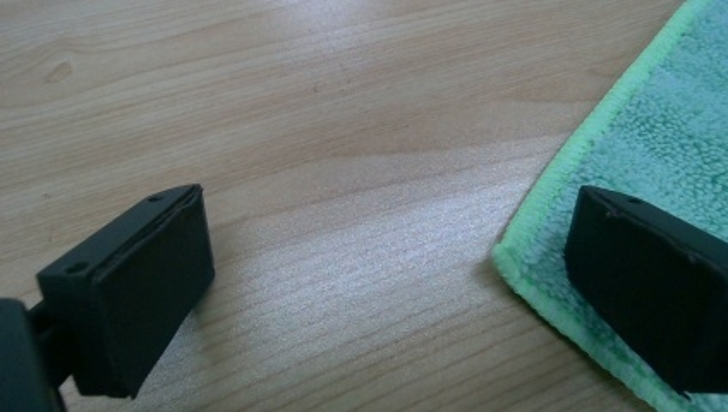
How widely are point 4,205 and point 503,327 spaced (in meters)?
0.14

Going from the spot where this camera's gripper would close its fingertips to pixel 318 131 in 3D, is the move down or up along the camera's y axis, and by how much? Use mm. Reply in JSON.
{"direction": "up", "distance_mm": 18}

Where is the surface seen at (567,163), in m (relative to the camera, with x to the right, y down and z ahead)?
(0.054, -0.011, 0.098)

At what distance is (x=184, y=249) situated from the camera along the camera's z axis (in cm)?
7.6

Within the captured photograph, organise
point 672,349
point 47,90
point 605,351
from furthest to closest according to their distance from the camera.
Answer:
point 47,90
point 605,351
point 672,349

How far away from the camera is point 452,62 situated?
0.412ft

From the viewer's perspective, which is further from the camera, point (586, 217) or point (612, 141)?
point (612, 141)

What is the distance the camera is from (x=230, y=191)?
105mm

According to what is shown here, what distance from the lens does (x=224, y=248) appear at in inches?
3.89

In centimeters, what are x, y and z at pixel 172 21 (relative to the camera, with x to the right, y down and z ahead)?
(-6.8, -6.5, 13.0)

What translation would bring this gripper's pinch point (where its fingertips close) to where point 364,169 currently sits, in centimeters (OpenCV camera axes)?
(-0.5, -0.6, 0.1)

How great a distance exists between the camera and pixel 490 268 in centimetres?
9.8

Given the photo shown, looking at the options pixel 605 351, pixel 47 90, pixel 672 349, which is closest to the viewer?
pixel 672 349

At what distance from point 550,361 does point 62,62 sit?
0.561ft

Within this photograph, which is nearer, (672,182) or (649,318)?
(649,318)

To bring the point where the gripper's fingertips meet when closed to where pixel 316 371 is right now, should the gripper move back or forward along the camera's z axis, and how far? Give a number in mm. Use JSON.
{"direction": "back", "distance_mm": 20}

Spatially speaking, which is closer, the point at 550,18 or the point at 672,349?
the point at 672,349

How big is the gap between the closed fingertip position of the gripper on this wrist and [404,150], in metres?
0.01

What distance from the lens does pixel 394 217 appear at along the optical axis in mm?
103

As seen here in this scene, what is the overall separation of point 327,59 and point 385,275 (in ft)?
0.25

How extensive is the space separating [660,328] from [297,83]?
0.11 metres

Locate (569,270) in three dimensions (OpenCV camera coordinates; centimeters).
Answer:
(4.7, 1.5, 8.5)

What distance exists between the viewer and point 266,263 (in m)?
0.10

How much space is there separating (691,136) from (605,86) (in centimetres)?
3.2

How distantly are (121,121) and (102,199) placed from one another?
2.7 centimetres

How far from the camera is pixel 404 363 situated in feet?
0.29

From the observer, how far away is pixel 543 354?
0.294 feet
